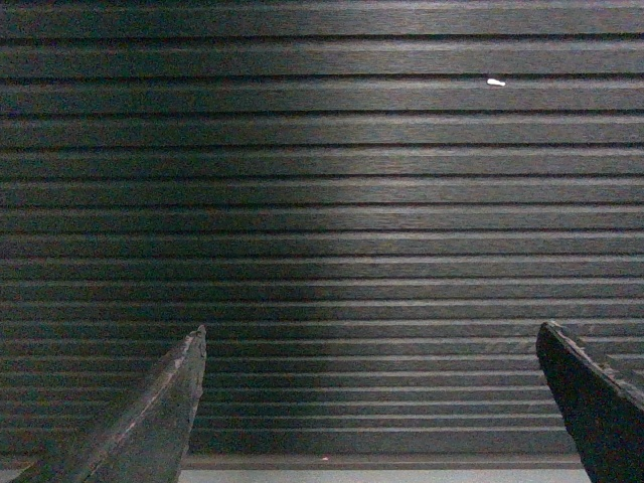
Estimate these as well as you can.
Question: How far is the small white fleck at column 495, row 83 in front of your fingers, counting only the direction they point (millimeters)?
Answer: 212 mm

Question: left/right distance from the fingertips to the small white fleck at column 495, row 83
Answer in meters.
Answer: 0.097 m to the right

